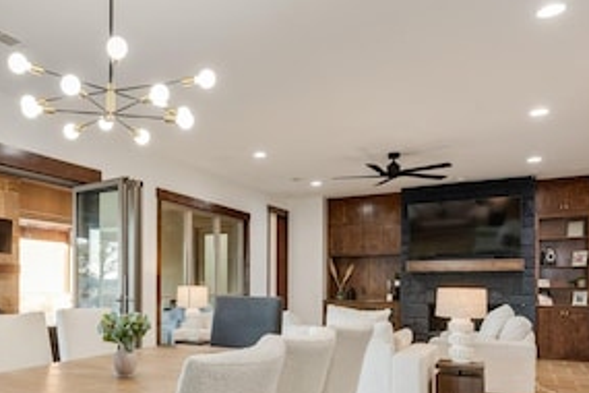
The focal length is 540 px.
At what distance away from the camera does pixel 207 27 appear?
3.34 m

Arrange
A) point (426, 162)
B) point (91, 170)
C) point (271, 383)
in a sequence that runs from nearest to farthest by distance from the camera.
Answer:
point (271, 383) → point (91, 170) → point (426, 162)

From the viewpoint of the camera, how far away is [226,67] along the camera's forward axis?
3936mm

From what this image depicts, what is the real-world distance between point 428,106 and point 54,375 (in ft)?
13.2

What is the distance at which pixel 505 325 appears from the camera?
601cm

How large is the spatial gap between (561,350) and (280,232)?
14.9 feet

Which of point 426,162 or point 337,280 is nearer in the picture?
point 426,162

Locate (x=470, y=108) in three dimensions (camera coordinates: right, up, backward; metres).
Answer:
(1.43, 0.69, -5.33)

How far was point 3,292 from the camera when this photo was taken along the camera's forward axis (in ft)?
20.7

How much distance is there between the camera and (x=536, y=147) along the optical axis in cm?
704

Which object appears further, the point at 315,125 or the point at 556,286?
the point at 556,286

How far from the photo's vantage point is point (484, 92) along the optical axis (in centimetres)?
489

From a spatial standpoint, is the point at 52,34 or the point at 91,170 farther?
the point at 91,170

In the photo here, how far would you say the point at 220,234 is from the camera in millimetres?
8494

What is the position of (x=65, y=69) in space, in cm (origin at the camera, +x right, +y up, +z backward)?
(-163, 89, -376)

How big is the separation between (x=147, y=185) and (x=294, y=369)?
4.71m

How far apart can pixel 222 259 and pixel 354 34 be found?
213 inches

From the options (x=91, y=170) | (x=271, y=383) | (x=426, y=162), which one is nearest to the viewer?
(x=271, y=383)

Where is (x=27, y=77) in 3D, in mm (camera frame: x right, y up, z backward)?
(-2013, 892, -3935)

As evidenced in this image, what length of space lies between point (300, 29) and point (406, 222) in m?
6.19

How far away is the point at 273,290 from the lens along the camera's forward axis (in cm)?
933

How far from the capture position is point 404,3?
3298 mm

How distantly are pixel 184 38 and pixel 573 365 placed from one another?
7154 millimetres
